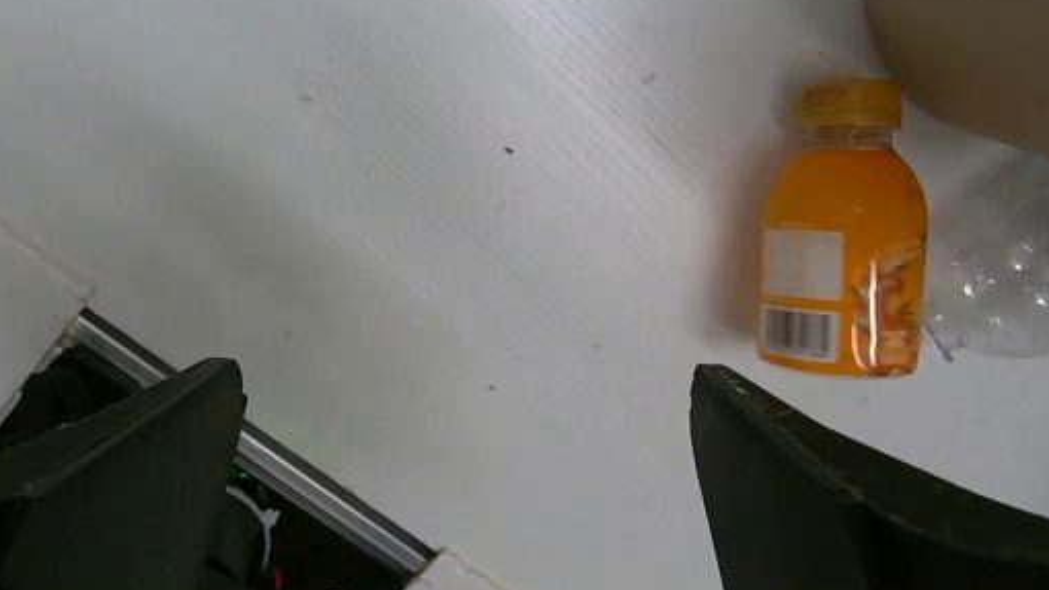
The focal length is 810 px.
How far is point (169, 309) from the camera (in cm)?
35.7
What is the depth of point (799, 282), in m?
0.327
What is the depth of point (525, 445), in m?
0.395
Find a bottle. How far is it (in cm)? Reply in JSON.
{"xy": [846, 208], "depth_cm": 32.0}
